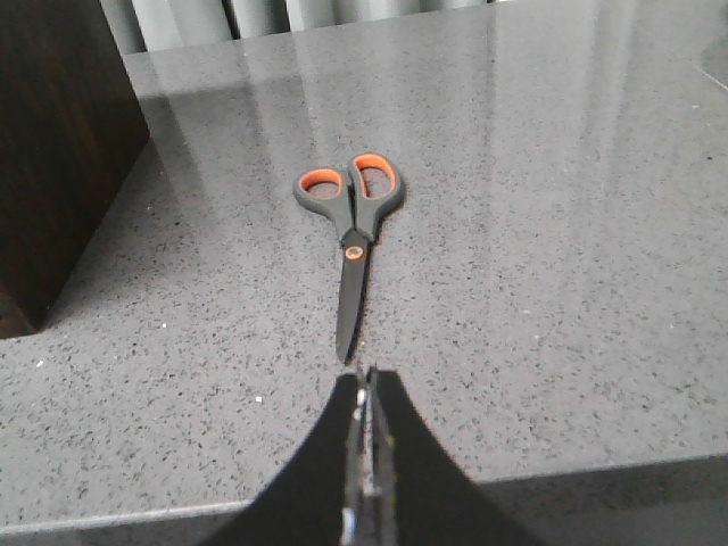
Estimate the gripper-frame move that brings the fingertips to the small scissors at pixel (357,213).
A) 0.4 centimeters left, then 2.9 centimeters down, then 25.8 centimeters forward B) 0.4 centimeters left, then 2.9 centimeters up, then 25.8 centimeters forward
A
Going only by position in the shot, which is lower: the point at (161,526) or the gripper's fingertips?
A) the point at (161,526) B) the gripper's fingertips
A
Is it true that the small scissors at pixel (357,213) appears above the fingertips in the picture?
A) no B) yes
B
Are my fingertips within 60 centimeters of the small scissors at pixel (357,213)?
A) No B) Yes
B
